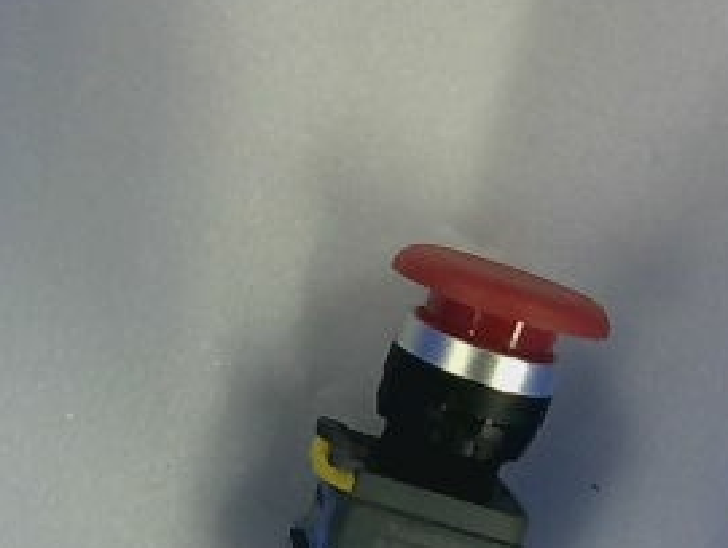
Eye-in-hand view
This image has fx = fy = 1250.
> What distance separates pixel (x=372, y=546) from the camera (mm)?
Around 211 millimeters.
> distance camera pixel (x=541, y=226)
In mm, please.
Around 240 millimeters.
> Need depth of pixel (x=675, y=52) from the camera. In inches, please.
Around 9.4 inches.
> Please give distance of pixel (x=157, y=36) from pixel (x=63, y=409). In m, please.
Around 0.071 meters.
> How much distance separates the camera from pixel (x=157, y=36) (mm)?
Around 227 millimeters.
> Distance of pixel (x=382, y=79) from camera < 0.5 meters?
Yes.
